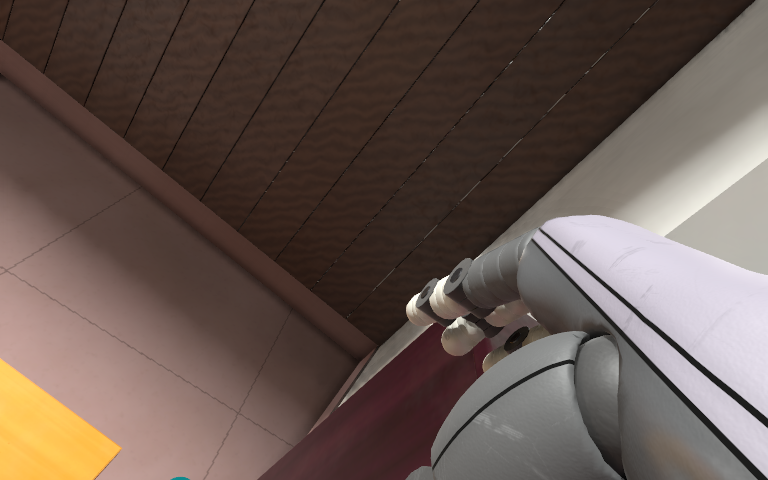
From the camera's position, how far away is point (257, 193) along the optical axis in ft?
4.550

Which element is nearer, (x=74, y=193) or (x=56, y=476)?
(x=56, y=476)

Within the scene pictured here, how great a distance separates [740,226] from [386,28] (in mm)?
921

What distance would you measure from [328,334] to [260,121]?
70.5cm

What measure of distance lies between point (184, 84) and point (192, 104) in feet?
0.183

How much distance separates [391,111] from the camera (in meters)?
1.204

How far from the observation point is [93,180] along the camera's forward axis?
4.487 ft

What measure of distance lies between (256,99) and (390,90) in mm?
375

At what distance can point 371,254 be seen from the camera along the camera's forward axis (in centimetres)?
138.2

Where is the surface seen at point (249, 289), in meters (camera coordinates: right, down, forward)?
(-0.423, 0.156, 1.465)

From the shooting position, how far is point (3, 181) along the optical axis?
1179 millimetres

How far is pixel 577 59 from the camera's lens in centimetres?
106.0

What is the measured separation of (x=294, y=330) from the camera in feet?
4.810

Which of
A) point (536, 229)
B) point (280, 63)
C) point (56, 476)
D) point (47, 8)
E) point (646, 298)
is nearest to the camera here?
point (646, 298)

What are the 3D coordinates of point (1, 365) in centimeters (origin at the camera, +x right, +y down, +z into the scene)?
(-35.9, 11.8, 43.8)

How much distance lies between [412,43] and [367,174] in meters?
0.353

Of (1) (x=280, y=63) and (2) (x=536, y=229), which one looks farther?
(1) (x=280, y=63)

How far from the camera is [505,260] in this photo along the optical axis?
0.136 metres

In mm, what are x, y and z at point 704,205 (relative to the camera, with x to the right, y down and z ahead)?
(282, -30, 410)

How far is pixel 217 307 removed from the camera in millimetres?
1335

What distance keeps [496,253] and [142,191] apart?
1.547 m

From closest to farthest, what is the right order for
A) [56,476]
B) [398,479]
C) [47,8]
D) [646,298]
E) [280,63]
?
1. [646,298]
2. [398,479]
3. [56,476]
4. [280,63]
5. [47,8]

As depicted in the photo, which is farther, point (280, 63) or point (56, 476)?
point (280, 63)
